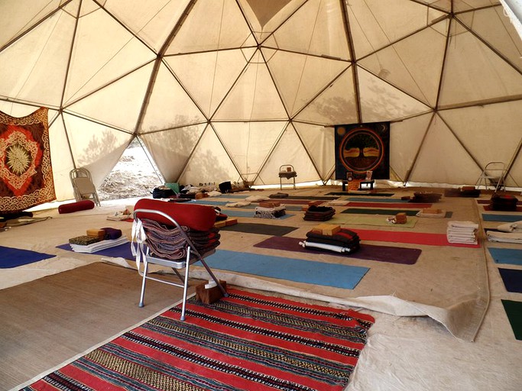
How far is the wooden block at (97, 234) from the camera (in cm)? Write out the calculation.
Edge pixels: (86, 230), (105, 235)
Physical size ≈ 31.7 cm
Apparent size = √((105 - 86)² + (235 - 230)²) = 20 px
Focal length ≈ 350 px
Distance from the camera = focal length · physical size / apparent size = 350 · 31.7 / 20 = 554.8 cm
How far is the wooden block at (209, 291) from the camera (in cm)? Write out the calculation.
Edge pixels: (195, 289), (227, 289)
Physical size ≈ 31.6 cm
Apparent size = 227 - 195 = 32 px
Distance from the camera = focal length · physical size / apparent size = 350 · 31.6 / 32 = 345.6 cm
